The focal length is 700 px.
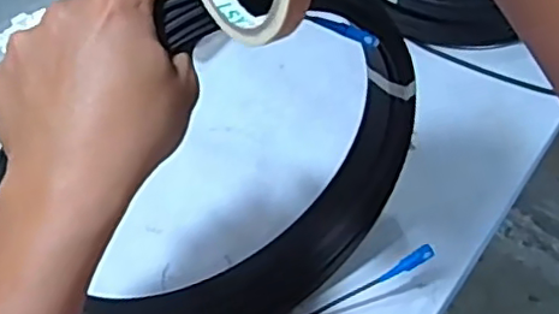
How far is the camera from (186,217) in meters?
0.594

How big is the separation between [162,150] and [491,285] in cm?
110.2

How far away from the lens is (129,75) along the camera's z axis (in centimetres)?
31.2

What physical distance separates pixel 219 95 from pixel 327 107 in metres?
0.107

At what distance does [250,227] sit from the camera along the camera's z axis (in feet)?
1.927

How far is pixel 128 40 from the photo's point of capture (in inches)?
12.52

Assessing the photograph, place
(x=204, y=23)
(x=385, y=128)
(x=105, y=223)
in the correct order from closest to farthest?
(x=105, y=223)
(x=204, y=23)
(x=385, y=128)

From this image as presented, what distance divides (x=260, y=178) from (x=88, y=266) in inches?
12.79

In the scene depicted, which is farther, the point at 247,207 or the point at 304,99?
the point at 304,99

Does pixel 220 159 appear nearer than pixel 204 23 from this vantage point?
No

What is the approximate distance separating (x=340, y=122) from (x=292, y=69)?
85mm

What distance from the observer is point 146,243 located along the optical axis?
0.576 m

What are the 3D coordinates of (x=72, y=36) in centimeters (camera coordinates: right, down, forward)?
(-9.5, -5.5, 31.9)

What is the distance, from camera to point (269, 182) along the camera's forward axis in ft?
2.007

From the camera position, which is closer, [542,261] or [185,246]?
[185,246]

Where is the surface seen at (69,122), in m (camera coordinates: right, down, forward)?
(-0.090, -0.015, 0.300)

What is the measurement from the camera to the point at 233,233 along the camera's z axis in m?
0.585

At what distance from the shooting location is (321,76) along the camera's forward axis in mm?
674

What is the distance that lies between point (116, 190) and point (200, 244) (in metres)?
0.283

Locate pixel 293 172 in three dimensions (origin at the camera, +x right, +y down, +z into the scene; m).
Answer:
(0.012, 0.013, 0.614)

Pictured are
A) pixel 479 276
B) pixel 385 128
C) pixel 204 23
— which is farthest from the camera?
pixel 479 276

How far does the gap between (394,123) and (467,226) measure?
0.447 feet

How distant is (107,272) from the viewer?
1.818 feet
